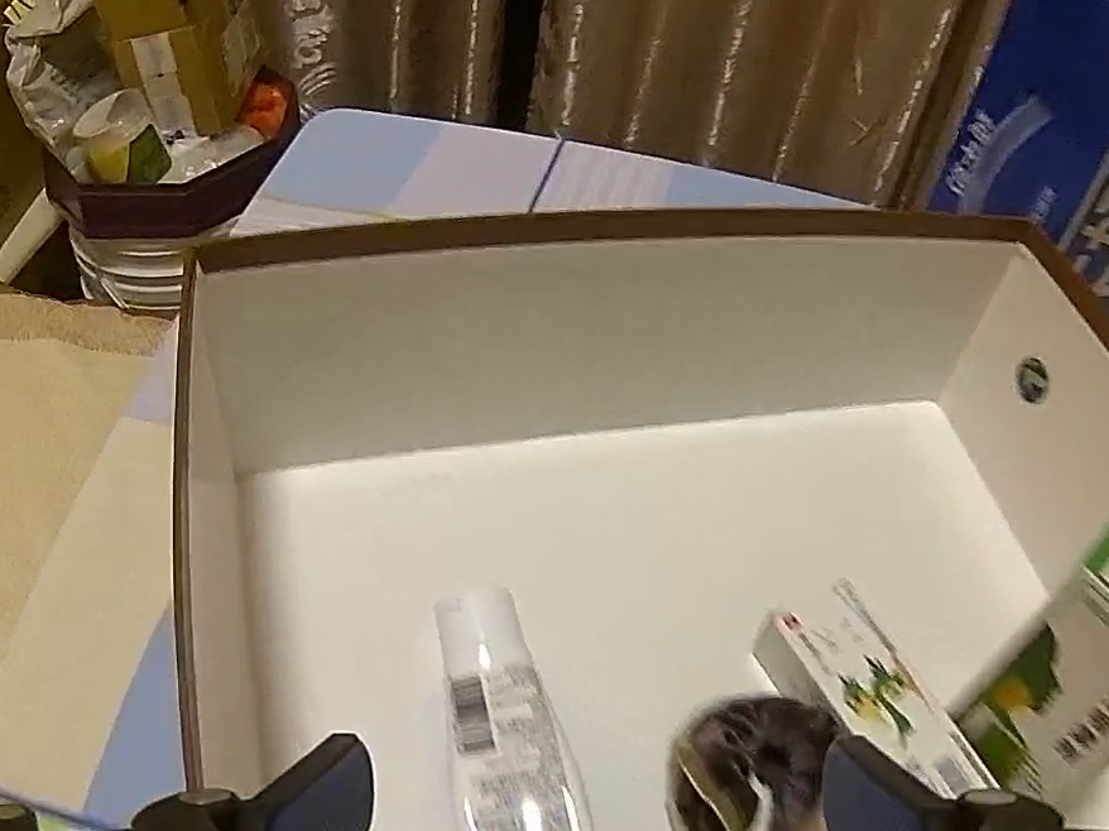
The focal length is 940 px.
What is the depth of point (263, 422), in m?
0.345
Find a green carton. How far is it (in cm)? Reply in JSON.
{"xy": [1091, 669], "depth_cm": 26.4}
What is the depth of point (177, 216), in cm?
88.3
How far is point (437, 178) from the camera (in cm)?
51.5
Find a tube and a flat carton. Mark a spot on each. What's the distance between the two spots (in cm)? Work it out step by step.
Tube: at (524, 782), depth ≈ 29.3 cm
Flat carton: at (863, 700), depth ≈ 31.7 cm
Difference in the image plane ≈ 11.8 cm
Depth difference = 31.7 - 29.3 = 2.4 cm
Distance = sqrt(difference in the image plane^2 + depth difference^2) = sqrt(11.8^2 + 2.4^2) = 12.0 cm
